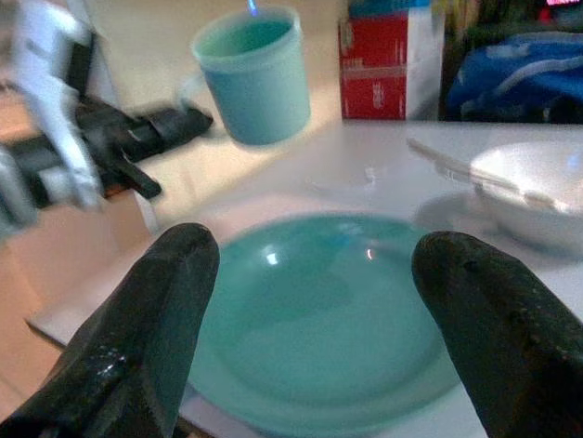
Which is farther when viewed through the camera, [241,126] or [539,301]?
[241,126]

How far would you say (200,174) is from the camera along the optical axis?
1.679ft

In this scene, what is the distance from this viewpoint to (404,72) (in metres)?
0.770

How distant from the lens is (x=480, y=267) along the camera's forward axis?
0.076 metres

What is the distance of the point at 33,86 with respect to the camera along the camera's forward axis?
19.4 cm

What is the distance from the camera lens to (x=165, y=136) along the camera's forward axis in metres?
0.258

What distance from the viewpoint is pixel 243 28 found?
0.884 feet

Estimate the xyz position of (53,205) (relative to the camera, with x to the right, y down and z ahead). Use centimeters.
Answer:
(-14.2, -0.8, 22.3)

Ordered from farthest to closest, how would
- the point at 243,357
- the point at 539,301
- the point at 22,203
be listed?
the point at 243,357 → the point at 22,203 → the point at 539,301

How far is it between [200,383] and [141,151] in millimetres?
153

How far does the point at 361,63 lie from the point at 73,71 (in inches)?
27.76

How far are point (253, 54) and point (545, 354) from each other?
252mm

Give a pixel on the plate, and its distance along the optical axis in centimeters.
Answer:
(318, 322), 28.4 centimeters

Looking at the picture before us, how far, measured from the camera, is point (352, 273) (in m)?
0.325

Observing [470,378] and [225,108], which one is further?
[225,108]

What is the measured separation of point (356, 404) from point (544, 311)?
178 millimetres

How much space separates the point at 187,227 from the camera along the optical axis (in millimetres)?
97

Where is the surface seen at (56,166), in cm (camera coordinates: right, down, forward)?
(-13.5, -3.0, 21.5)
